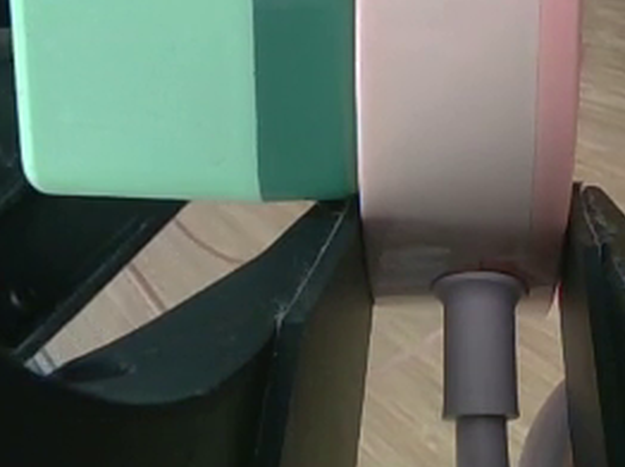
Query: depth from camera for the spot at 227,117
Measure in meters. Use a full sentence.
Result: In this image, the depth of the spot at 227,117 is roughly 0.124 meters.
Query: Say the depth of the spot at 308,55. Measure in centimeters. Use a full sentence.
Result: The distance from the camera to the spot at 308,55 is 12.1 centimeters.
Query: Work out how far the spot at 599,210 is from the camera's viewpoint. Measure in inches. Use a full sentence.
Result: The camera is separated from the spot at 599,210 by 4.8 inches.
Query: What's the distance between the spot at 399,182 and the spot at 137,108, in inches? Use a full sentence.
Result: The spot at 137,108 lies at a distance from the spot at 399,182 of about 1.4 inches.
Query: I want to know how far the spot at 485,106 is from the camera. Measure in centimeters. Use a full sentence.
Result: The spot at 485,106 appears at a camera distance of 11.4 centimeters.
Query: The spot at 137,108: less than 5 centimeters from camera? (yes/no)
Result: no
